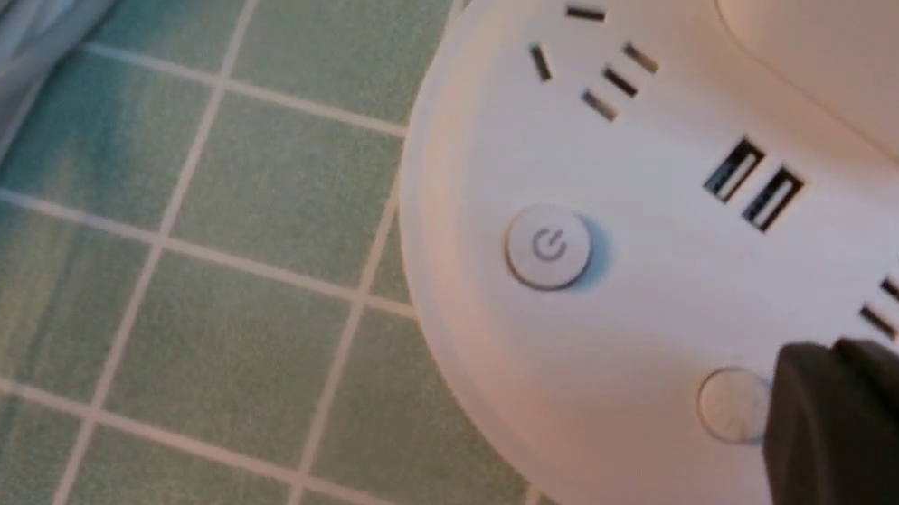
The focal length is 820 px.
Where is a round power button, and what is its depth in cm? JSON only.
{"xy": [546, 241], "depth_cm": 14.8}
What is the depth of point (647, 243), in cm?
14.9
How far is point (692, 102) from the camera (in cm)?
15.5
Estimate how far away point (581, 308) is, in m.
0.15
